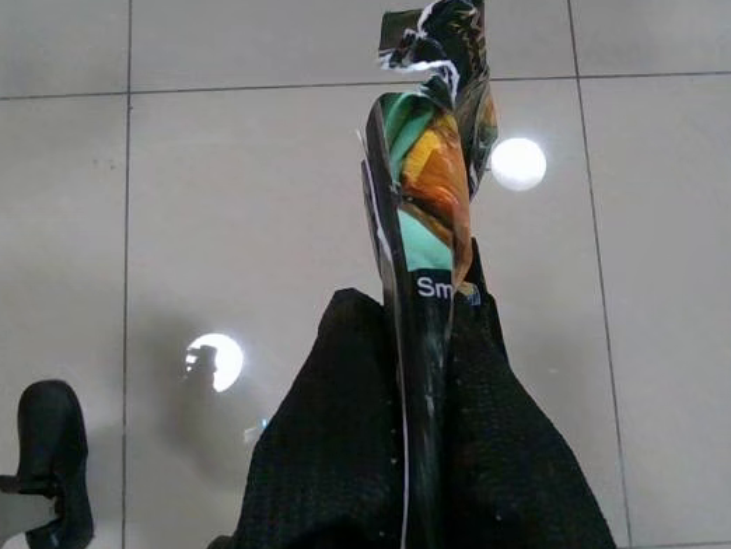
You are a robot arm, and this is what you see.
Q: Distance of the crumpled snack wrapper located at (429, 202) from the lens (centimeters)?
A: roughly 9 centimetres
Q: Let me know the depth of the point at (77, 147). Use centimeters.
A: roughly 69 centimetres
Q: How far away does the point at (249, 214) sit from the point where this was shot (centimeters)?
A: roughly 68 centimetres
Q: Estimate the distance that separates the point at (380, 383) and the point at (156, 461). Use centimeters.
A: roughly 66 centimetres
Q: Estimate how far from the lens the point at (249, 70) is. Use centimeters.
A: roughly 69 centimetres
Q: The point at (380, 383) is how far from the camera (centimeters)?
A: roughly 7 centimetres
Q: Depth estimate for the point at (123, 63), please. Use centimeters.
A: roughly 70 centimetres
